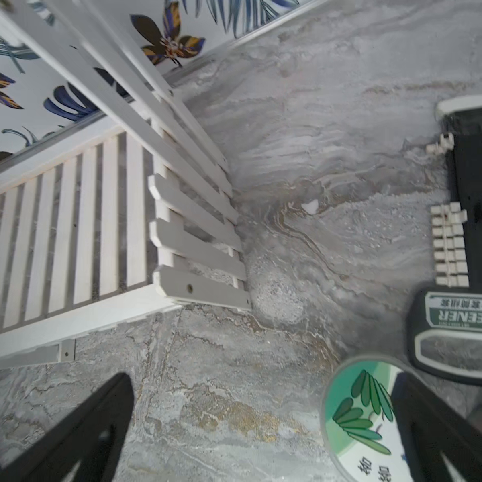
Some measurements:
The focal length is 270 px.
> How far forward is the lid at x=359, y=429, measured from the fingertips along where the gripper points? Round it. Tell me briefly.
Roughly 5 centimetres ahead of the tips.
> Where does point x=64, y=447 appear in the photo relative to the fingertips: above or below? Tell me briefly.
In the photo, point x=64, y=447 is below the fingertips.
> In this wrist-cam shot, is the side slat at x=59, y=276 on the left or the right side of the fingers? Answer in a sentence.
For the side slat at x=59, y=276, it's left.
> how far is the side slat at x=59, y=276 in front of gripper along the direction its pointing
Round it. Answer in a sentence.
It's 15 centimetres.
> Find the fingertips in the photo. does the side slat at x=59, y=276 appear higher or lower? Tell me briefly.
The side slat at x=59, y=276 is higher in the photo.
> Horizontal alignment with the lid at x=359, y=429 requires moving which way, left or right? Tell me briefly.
Easy: right.
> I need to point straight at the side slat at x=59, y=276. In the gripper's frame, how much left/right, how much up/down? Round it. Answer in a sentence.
It's 20 centimetres left and 6 centimetres down in the gripper's frame.
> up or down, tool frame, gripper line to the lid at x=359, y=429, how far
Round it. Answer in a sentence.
Shift 11 centimetres down to line up.
